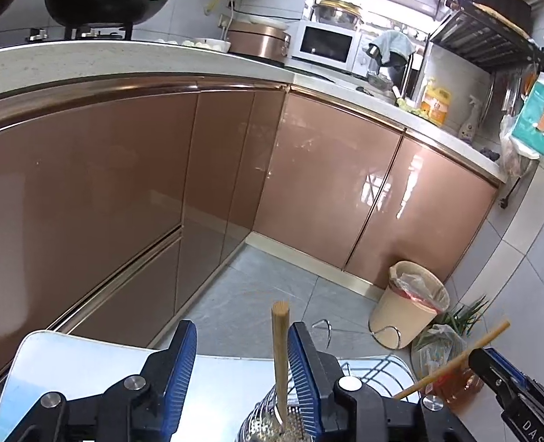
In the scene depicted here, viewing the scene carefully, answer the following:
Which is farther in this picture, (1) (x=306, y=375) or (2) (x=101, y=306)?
(2) (x=101, y=306)

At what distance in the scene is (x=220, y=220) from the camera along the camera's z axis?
0.884 metres

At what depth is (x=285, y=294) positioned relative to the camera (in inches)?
45.31

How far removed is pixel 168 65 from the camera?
1.201 feet

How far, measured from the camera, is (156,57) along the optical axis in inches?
13.14

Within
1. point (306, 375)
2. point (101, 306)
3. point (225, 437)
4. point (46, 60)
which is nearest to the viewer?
point (306, 375)

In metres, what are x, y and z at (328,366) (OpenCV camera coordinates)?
(0.020, 0.048, 0.086)

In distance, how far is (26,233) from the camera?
0.243m

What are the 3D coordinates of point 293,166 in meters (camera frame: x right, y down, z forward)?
(0.087, -0.213, 1.119)

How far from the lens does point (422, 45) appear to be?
4.190ft

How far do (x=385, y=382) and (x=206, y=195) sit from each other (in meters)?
0.571

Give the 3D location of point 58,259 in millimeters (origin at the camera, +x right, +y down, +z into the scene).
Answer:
(-285, 44, 305)

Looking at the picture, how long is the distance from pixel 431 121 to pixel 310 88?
728 mm

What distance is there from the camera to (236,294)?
107.2 cm

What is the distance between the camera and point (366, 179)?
104.2cm

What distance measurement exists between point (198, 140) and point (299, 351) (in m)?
0.537

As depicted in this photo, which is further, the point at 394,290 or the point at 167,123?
the point at 394,290

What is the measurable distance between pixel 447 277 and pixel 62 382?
1.311 m

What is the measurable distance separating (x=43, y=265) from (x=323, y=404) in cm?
37.5

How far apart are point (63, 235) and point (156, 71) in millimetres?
265

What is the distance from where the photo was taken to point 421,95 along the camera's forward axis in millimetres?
1259

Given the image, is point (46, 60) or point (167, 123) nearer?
point (46, 60)

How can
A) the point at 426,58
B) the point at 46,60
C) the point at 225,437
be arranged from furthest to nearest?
the point at 426,58
the point at 225,437
the point at 46,60
